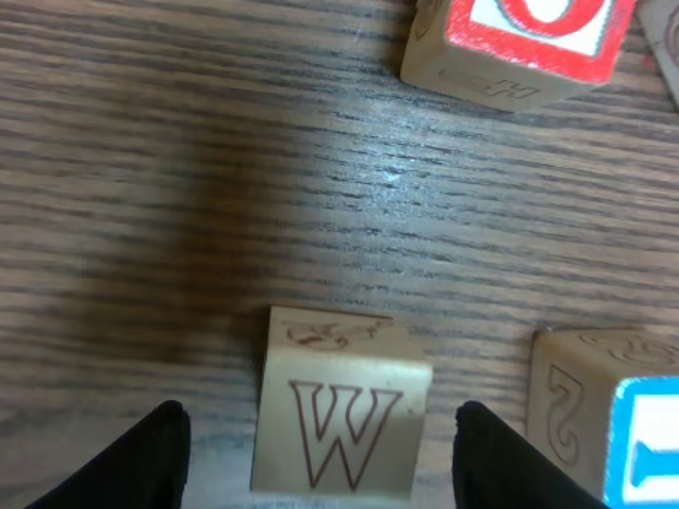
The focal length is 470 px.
(1) In a mirrored, selfie-style preview of this shot, which way from the pale block at x=347, y=379 is the blue-faced cube at x=647, y=412: left or right?
Solution: left
(2) Were the blue-faced cube at x=647, y=412 exchanged with an item placed at the very middle of the picture, in which direction, left or right, would the blue-faced cube at x=647, y=412 be carried?
Solution: left
